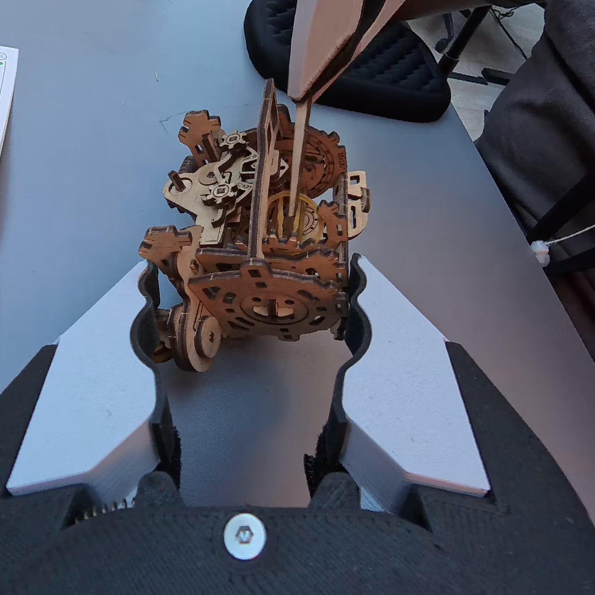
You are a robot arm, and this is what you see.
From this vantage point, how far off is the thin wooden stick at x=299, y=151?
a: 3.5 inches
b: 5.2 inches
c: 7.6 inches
b
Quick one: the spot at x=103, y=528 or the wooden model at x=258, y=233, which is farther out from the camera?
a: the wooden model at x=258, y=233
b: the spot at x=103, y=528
a
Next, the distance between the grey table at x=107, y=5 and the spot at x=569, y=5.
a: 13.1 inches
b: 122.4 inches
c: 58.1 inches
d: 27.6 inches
a
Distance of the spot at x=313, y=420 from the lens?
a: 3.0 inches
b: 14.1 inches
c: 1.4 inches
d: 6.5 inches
d
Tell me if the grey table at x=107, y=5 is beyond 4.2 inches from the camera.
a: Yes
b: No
a
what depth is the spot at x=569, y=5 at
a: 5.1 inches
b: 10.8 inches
b
